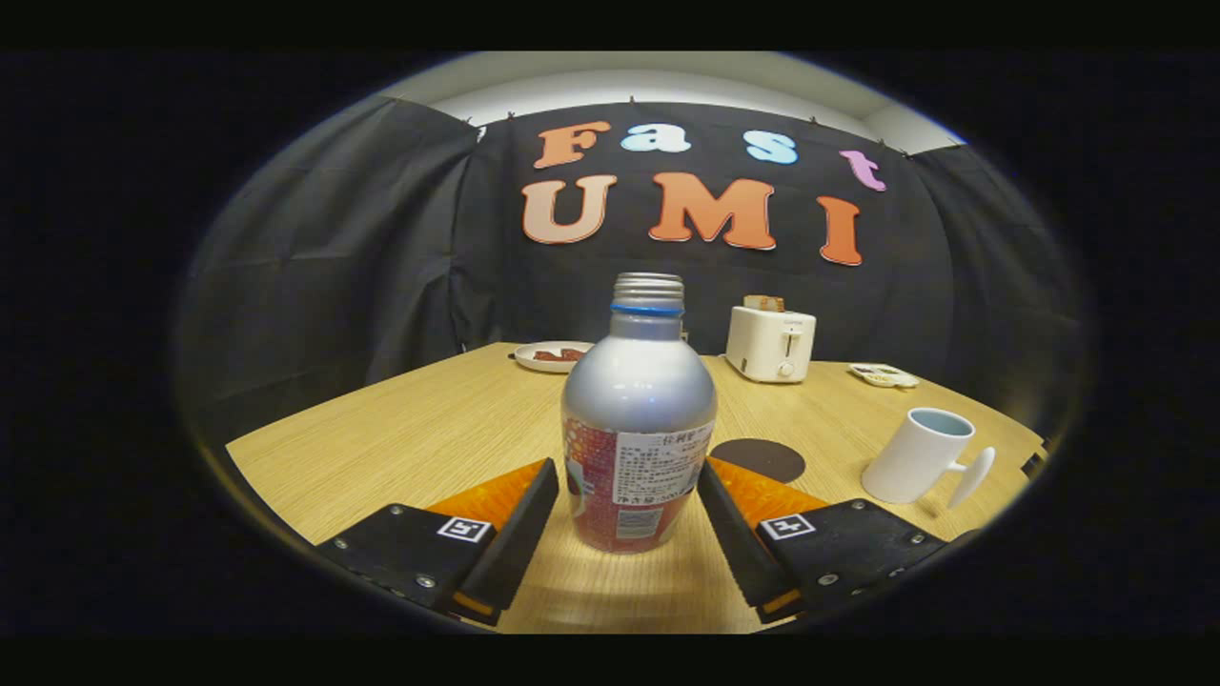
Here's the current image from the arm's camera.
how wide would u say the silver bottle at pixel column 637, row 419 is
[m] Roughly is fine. 0.06
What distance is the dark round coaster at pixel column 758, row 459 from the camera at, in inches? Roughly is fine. 11
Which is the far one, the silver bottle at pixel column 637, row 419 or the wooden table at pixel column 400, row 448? wooden table
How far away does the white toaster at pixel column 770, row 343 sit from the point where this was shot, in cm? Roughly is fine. 49
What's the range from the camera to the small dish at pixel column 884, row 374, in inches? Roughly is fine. 20
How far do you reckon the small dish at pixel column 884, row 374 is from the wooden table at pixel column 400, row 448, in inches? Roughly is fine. 34
